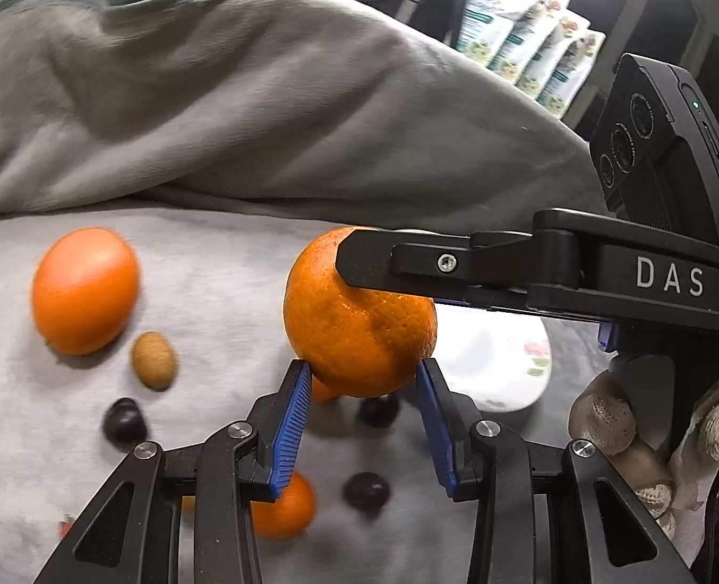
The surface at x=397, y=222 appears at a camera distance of 341 millimetres.
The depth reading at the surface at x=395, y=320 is 114 millimetres.
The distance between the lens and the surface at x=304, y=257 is 124 millimetres.
